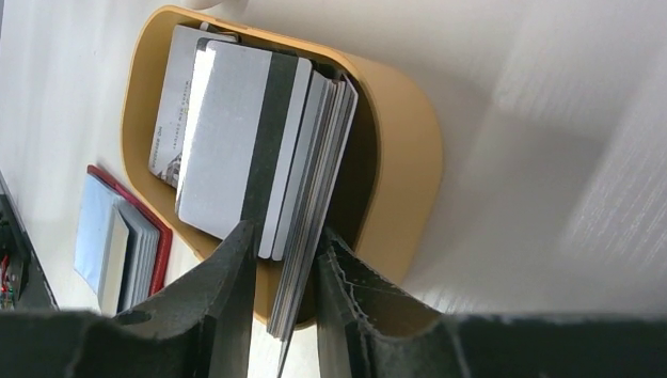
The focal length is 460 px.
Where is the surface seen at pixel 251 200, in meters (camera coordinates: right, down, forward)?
(-0.030, 0.004, 0.163)

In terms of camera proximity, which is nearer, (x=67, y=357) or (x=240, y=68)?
(x=67, y=357)

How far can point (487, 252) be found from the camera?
0.522 feet

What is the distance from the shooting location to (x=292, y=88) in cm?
15.1

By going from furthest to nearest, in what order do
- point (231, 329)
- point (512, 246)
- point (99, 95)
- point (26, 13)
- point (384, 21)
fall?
1. point (26, 13)
2. point (99, 95)
3. point (384, 21)
4. point (512, 246)
5. point (231, 329)

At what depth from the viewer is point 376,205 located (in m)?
0.138

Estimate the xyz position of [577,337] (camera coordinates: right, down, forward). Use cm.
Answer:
(1.7, 1.1, 3.5)

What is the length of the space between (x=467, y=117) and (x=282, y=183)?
0.068 m

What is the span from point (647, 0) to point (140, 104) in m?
0.239

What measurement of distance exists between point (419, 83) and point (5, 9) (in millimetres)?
832

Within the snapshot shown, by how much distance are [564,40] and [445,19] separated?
0.042 metres

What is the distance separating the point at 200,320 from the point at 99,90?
40.2cm

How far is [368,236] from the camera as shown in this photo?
143mm

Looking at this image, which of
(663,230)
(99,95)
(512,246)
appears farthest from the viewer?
(99,95)

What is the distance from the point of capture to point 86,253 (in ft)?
1.287

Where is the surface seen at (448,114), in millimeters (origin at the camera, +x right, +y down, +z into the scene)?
(41, -27, 169)

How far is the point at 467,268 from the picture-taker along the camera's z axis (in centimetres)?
16.4

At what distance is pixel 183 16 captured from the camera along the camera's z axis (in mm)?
232

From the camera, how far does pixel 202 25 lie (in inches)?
9.07

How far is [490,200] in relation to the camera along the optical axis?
15.8 centimetres

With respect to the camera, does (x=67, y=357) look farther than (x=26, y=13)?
No

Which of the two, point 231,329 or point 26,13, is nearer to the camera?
point 231,329
